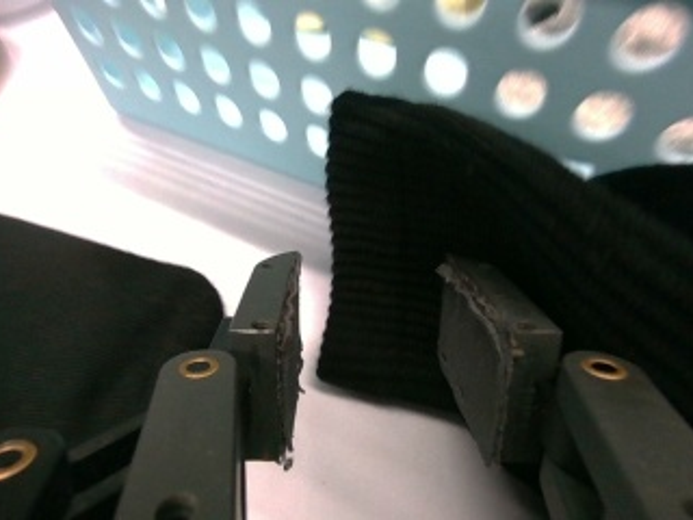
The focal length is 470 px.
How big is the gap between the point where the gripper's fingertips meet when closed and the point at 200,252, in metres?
0.053

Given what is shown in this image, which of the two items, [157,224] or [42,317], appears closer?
[42,317]

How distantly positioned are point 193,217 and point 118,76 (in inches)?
2.08

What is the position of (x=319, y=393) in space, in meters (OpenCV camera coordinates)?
(-0.007, 0.032, 0.112)

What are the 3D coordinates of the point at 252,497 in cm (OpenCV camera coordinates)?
(-2.0, 5.1, 10.0)

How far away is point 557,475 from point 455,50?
7.4 centimetres

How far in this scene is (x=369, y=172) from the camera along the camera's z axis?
0.091 metres

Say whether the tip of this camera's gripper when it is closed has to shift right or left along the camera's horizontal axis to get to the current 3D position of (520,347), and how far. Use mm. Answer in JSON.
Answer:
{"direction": "right", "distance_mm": 20}

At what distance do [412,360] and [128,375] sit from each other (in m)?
0.070

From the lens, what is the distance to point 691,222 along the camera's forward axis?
0.078 meters

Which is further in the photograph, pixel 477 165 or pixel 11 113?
pixel 11 113

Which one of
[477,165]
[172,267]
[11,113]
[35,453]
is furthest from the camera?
[11,113]

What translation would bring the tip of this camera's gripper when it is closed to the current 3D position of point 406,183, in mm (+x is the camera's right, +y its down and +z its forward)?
(6, -21, -24)

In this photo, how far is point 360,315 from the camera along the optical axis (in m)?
0.096

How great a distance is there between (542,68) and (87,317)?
0.392 feet

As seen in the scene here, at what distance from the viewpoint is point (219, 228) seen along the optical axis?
0.139m

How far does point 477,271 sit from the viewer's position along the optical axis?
0.280 feet

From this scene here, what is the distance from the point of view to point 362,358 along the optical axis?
0.097 metres

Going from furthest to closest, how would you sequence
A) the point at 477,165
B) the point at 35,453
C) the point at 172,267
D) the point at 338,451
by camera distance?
the point at 172,267 > the point at 338,451 > the point at 477,165 > the point at 35,453

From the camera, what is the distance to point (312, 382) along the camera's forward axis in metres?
0.111

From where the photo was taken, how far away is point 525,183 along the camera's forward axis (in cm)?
7.6

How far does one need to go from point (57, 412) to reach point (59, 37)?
0.167 m

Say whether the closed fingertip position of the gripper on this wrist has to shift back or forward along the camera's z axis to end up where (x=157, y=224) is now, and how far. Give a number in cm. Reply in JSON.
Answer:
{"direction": "forward", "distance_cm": 2.7}

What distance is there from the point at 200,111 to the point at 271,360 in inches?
3.81

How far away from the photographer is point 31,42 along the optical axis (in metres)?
0.192

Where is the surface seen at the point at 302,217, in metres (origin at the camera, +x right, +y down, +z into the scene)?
(-0.013, -0.013, 0.141)
